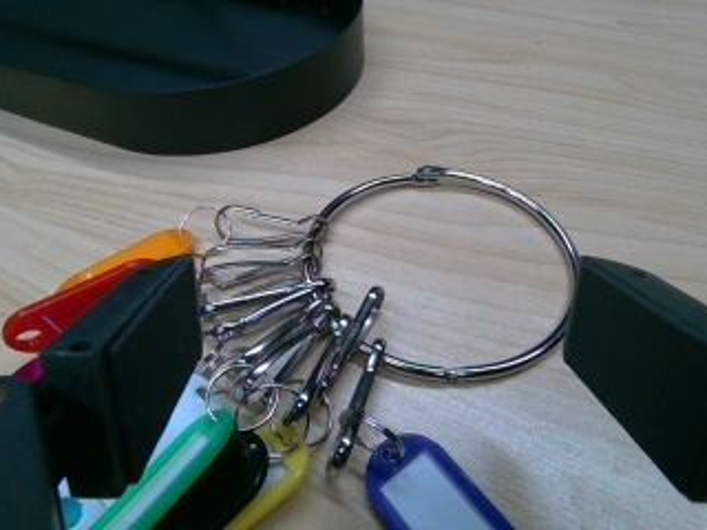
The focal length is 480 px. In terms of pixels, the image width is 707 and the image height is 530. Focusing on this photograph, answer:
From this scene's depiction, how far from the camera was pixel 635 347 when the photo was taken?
0.08 meters

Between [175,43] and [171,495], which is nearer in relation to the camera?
[171,495]

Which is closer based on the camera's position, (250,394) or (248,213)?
(250,394)

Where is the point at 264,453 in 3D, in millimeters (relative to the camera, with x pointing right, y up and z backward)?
(-21, -44, -112)

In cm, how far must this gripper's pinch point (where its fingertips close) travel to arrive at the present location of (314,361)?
3.7

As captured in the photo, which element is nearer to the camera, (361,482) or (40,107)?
(361,482)

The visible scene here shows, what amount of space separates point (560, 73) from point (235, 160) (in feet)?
0.53

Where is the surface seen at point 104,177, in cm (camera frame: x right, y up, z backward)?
(-10.3, 3.6, -19.6)

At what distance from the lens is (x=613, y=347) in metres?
0.08

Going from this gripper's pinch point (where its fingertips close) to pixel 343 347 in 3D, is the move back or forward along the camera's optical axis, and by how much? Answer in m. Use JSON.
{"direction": "forward", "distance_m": 0.021}

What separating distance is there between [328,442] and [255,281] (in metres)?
0.06

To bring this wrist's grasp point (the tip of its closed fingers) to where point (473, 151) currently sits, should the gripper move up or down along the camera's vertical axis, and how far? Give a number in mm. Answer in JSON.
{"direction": "up", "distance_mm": 53}

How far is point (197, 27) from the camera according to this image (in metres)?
0.28

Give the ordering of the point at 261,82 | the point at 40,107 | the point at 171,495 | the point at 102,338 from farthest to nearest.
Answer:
the point at 40,107 > the point at 261,82 > the point at 171,495 > the point at 102,338

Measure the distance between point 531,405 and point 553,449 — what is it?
0.01m

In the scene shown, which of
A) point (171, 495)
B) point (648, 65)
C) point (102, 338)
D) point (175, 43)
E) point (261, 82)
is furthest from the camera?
point (175, 43)

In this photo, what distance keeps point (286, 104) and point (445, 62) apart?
0.10 m

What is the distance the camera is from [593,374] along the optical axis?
0.09 m

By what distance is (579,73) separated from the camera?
234 mm

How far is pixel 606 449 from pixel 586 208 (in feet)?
0.29

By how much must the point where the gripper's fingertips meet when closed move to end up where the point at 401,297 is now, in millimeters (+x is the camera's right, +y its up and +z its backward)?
(9, -4, -40)

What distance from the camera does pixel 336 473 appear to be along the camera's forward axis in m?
0.12

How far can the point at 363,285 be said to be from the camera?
15.6cm

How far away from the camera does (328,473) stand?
119mm

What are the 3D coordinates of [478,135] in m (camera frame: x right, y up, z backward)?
(0.053, 0.055, -0.205)

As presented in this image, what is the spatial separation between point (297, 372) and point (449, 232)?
0.07 metres

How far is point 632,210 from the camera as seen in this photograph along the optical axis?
17.3cm
